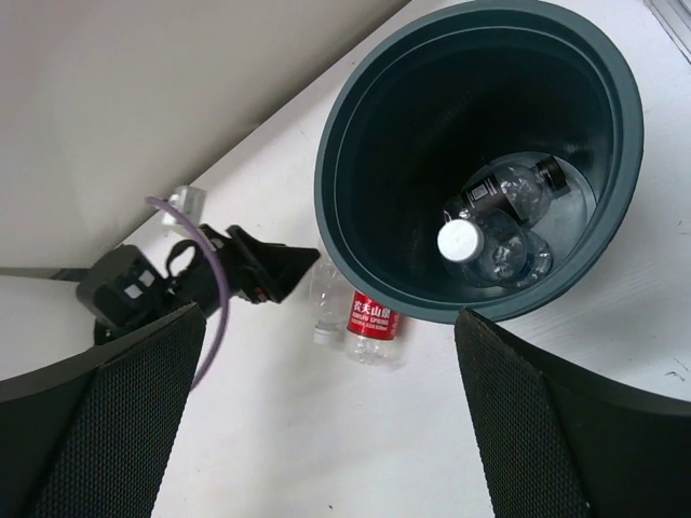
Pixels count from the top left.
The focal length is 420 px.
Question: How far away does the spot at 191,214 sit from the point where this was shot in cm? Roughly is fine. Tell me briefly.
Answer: Estimated at 45 cm.

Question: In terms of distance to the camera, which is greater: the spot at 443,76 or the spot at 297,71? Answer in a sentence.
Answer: The more distant is the spot at 297,71.

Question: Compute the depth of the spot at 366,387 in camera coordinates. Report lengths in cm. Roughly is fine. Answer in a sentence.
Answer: The depth is 59 cm.

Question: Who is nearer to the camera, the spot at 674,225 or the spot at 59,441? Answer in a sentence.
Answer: The spot at 59,441 is nearer.

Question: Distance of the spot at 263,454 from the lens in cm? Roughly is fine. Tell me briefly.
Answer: 68 cm from the camera.

